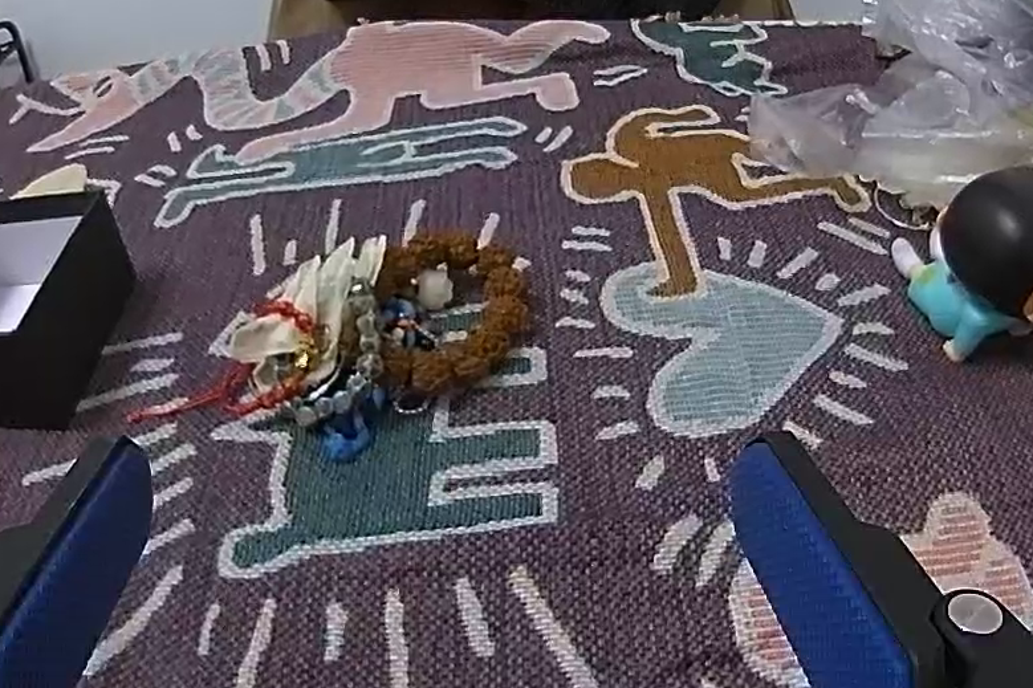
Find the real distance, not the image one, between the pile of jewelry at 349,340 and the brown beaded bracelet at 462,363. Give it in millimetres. 48 millimeters
